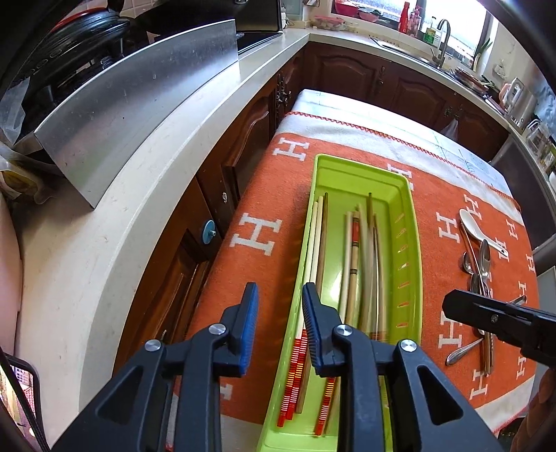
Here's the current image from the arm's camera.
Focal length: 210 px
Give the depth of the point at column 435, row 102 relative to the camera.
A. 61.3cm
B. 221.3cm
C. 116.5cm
A.
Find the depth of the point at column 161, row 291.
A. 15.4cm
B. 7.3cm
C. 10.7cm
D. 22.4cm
D.
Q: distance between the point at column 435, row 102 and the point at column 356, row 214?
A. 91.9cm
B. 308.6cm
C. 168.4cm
A.
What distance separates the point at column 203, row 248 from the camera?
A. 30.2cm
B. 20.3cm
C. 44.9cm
A.
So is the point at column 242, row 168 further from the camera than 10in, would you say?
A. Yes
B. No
A.
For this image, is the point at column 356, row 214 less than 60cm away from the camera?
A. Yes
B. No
A.
